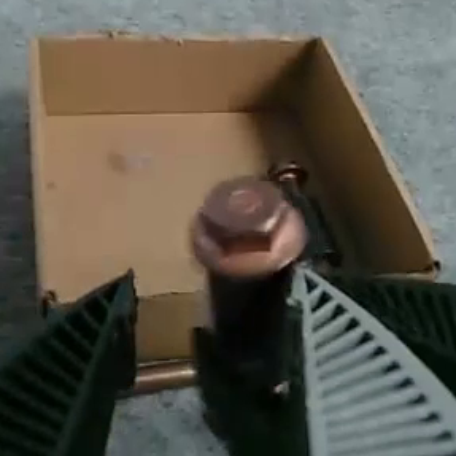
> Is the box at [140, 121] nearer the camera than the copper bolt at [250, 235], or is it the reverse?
the copper bolt
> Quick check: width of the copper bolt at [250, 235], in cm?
approx. 2.0 cm
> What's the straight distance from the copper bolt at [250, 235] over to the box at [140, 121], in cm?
approx. 26.5 cm
